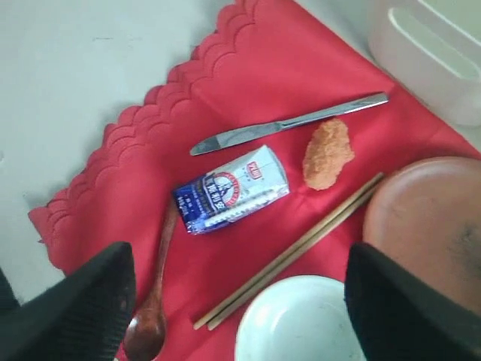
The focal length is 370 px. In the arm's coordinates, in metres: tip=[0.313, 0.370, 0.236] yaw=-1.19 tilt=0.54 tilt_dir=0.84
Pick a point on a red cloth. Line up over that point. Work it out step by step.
Red cloth: at (271, 64)
Where the gripper would land: (300, 230)
Error right in the image ≈ -0.032 m
Error up in the image ≈ 0.174 m
Image right, in the arm's axes = (cos(yaw), sin(yaw)) = (cos(-1.19), sin(-1.19)) = (0.372, -0.928)
Image up, in the arm's axes = (-sin(yaw), cos(yaw)) = (0.928, 0.372)
Move = error right × image right + error up × image up = -0.032 × (0.372, -0.928) + 0.174 × (0.928, 0.372) = (0.150, 0.094) m
New position = tip + move = (0.313, 0.370) + (0.150, 0.094) = (0.463, 0.464) m
Distance to move = √(0.150² + 0.094²) = 0.177 m
Already lined up (within 0.02 m)? 0.177 ≥ 0.02, so no
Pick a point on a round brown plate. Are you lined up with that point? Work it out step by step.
Round brown plate: at (423, 222)
Where the gripper would land: (300, 230)
Error right in the image ≈ 0.109 m
Error up in the image ≈ 0.011 m
Image right, in the arm's axes = (cos(yaw), sin(yaw)) = (cos(-1.19), sin(-1.19)) = (0.372, -0.928)
Image up, in the arm's axes = (-sin(yaw), cos(yaw)) = (0.928, 0.372)
Move = error right × image right + error up × image up = 0.109 × (0.372, -0.928) + 0.011 × (0.928, 0.372) = (0.051, -0.097) m
New position = tip + move = (0.313, 0.370) + (0.051, -0.097) = (0.364, 0.273) m
Distance to move = √(0.051² + (-0.097)²) = 0.110 m
Lined up (within 0.02 m)? 0.110 ≥ 0.02, so no
